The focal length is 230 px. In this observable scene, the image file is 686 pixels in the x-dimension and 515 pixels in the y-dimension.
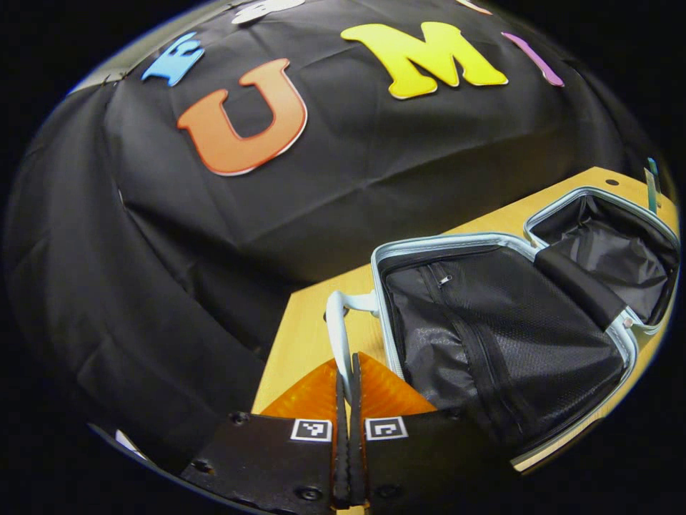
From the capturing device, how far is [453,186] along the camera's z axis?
421mm

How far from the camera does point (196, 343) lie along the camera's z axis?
461 millimetres

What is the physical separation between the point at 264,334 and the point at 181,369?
280 mm

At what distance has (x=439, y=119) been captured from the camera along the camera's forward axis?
35.8 cm

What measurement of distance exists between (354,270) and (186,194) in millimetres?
455

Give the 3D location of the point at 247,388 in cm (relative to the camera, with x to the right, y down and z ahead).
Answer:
(-27.6, 42.3, 51.6)

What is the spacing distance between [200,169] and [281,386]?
0.527m

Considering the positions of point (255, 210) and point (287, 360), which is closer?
point (287, 360)

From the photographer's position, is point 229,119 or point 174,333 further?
point 174,333

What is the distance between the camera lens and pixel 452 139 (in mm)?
374

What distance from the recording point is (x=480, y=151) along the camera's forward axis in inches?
14.94

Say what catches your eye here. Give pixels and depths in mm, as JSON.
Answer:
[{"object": "wooden table", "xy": [301, 336], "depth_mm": 390}, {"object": "suitcase", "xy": [502, 336], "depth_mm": 179}]

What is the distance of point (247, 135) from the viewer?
394 mm

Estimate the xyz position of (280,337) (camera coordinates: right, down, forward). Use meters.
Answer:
(-0.123, 0.178, 0.413)

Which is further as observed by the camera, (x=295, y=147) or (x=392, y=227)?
(x=392, y=227)

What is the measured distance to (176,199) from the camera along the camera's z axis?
1.412 feet

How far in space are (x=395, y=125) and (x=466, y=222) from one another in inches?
11.12

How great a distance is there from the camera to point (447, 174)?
0.410m
